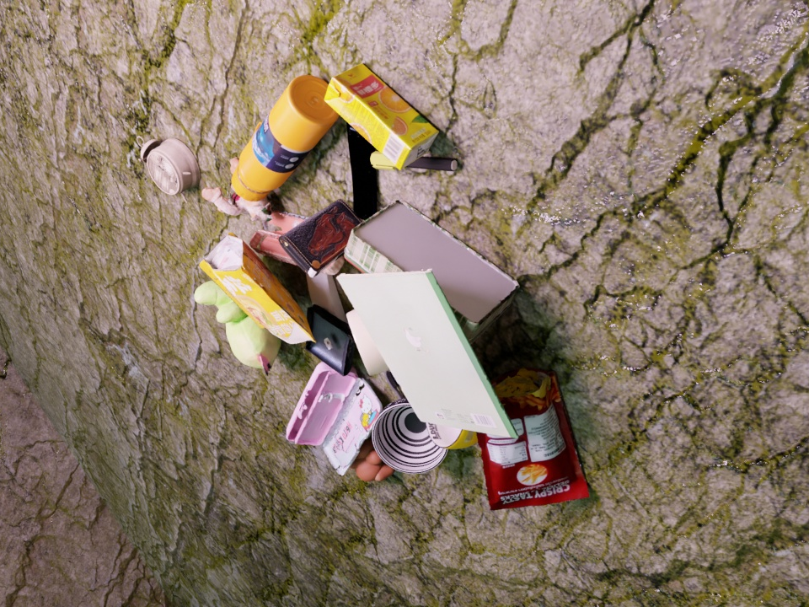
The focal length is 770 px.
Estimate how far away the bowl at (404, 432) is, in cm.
122.4
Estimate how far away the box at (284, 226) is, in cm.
118.4
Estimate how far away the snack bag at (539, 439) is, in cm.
104.6
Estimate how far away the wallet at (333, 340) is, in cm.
125.1
